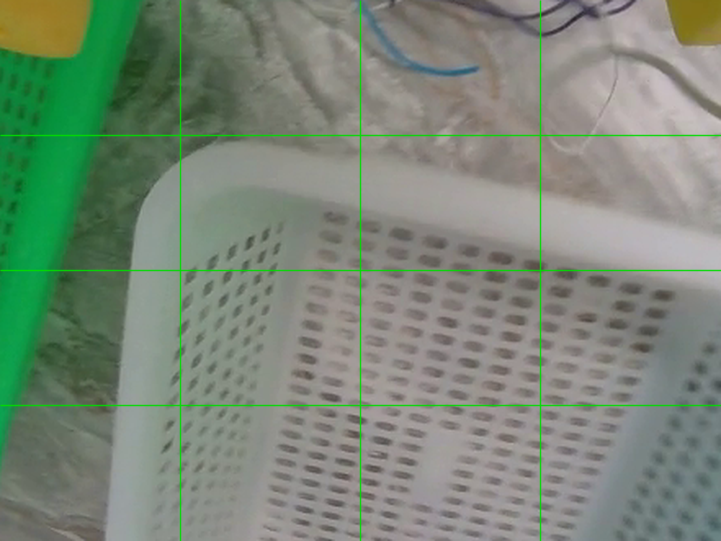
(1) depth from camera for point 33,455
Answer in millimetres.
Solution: 374 mm
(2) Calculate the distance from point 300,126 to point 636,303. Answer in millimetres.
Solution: 177 mm
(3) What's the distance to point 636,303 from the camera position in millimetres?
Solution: 297 mm
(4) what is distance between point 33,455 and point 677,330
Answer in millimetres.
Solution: 356 mm
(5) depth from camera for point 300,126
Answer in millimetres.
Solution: 288 mm
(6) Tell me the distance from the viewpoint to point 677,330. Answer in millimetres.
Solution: 298 mm
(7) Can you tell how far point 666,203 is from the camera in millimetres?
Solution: 284 mm
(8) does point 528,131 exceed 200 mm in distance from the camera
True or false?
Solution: True
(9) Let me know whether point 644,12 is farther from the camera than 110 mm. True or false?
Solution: True
